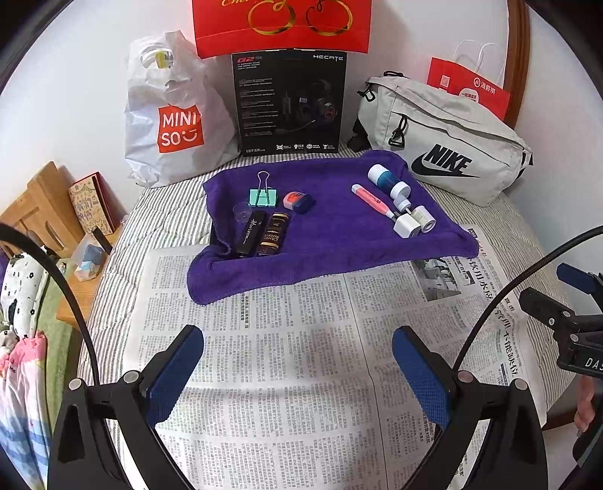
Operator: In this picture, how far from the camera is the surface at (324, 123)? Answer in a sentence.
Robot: The surface at (324, 123) is at a depth of 0.409 m.
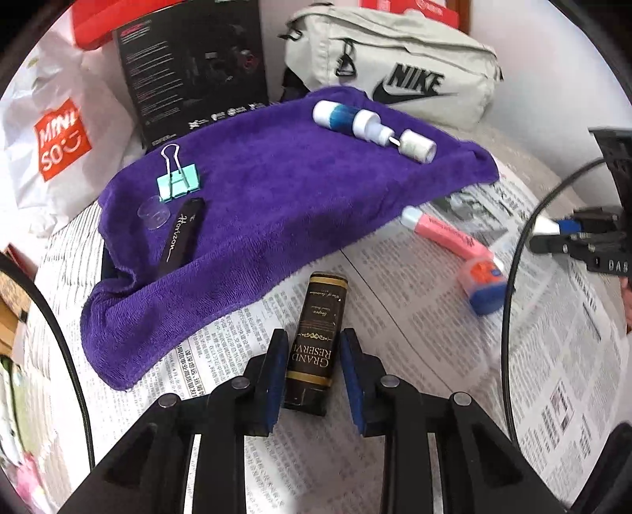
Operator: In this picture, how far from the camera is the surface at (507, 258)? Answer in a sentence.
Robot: The surface at (507, 258) is at a depth of 0.151 m.
